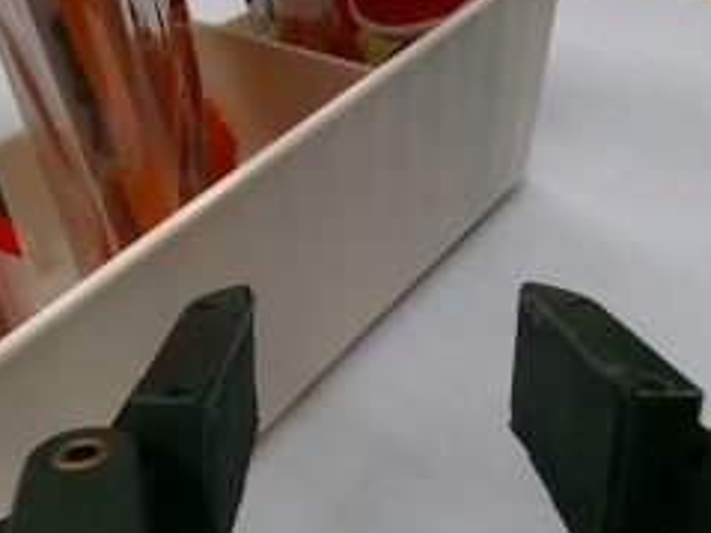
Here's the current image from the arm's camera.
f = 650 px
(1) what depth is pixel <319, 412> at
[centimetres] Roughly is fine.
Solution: Estimated at 19 centimetres.
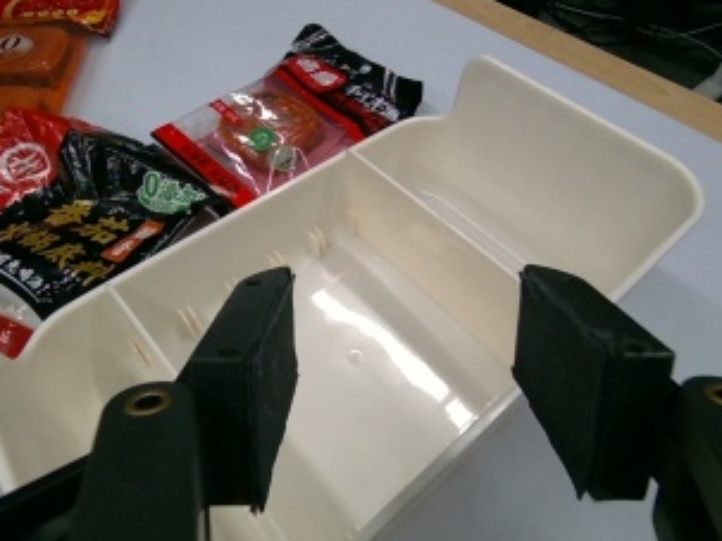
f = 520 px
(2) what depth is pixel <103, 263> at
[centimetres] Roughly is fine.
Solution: Estimated at 25 centimetres.
